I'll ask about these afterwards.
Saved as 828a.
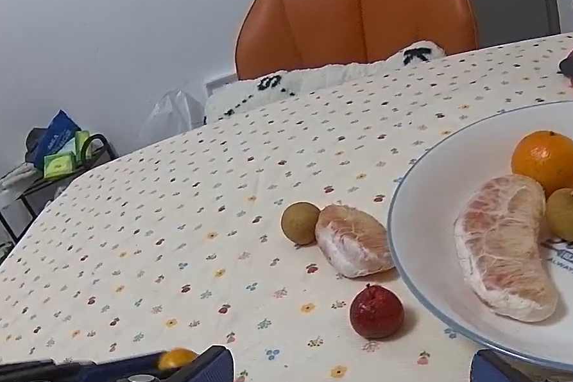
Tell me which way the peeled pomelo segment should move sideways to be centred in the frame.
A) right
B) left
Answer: B
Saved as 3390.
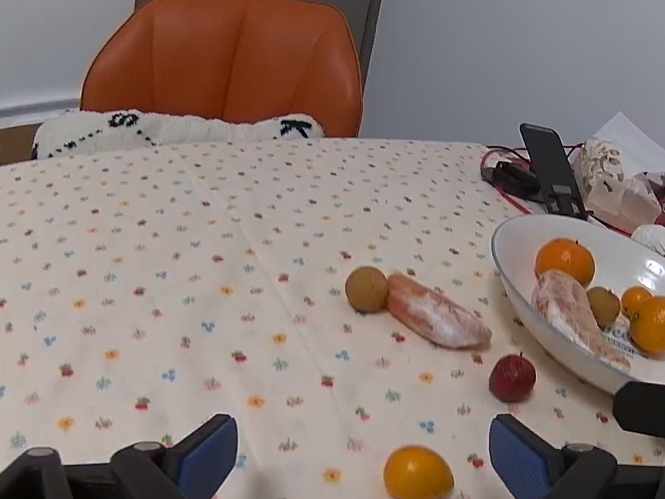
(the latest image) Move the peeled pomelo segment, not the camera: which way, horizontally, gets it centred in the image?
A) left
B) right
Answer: A
